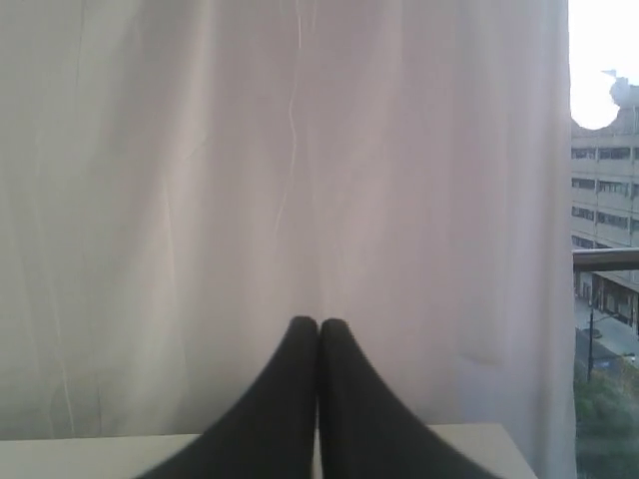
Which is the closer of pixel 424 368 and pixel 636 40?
pixel 424 368

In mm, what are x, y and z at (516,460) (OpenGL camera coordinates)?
(274, -335, -687)

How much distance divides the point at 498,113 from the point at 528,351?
40.8 cm

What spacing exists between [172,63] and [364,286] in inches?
18.86

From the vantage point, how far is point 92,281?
0.84 meters

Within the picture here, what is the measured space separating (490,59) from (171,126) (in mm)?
518

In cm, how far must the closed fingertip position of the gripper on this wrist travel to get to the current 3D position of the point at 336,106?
70.0

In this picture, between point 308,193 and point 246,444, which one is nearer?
point 246,444

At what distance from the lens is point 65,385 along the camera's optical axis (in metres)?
0.87

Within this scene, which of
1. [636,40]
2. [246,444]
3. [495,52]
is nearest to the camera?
[246,444]

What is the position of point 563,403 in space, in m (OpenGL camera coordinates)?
(0.422, -0.319, -0.856)

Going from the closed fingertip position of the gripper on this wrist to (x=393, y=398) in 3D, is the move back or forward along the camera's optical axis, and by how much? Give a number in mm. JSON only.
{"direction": "back", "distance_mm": 45}

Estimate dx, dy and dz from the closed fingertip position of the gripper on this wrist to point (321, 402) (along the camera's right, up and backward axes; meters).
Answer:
(0.001, -0.004, 0.025)

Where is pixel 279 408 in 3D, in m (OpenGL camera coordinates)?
(-0.006, -0.027, -0.071)

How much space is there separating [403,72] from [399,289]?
0.35 meters

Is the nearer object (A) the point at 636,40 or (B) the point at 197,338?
(B) the point at 197,338

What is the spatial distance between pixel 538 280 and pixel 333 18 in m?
0.54

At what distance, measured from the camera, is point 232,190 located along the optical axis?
811 millimetres

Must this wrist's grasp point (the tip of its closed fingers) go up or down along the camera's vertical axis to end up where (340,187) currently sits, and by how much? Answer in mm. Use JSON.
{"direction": "up", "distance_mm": 84}

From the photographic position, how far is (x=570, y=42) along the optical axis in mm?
763

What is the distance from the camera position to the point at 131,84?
78.8 cm

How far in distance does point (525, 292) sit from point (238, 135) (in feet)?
1.79

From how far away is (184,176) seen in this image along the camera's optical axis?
0.81 metres

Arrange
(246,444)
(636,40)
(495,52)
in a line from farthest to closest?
1. (636,40)
2. (495,52)
3. (246,444)

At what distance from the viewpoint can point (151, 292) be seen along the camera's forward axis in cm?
83.9

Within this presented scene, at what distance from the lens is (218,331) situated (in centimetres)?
84.6

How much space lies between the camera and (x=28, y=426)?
0.88 meters
